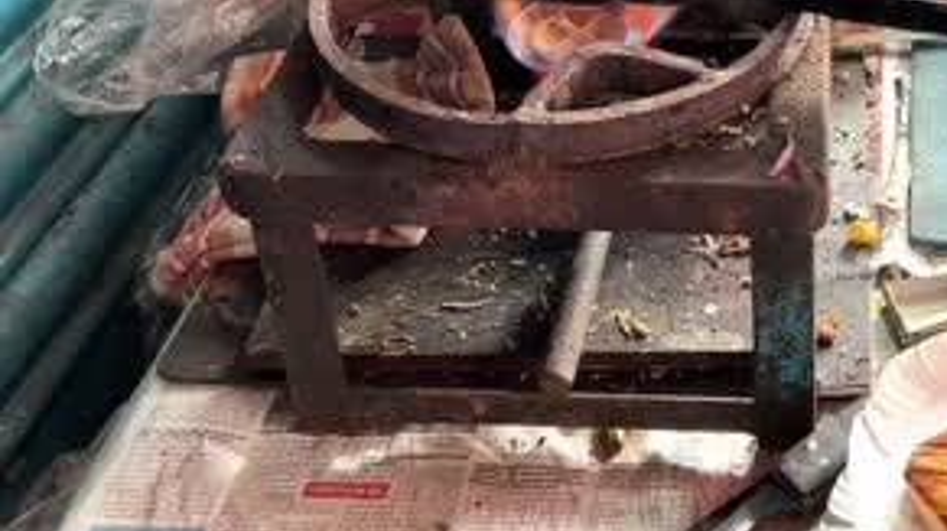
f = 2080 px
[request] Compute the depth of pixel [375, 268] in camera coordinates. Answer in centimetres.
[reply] 90.7 centimetres
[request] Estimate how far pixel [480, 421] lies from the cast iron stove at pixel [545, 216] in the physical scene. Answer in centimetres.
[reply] 11.0 centimetres
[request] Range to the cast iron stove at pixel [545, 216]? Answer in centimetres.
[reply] 79.0 centimetres
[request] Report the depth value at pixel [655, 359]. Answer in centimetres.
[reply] 86.0 centimetres
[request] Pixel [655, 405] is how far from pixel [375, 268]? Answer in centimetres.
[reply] 15.2 centimetres
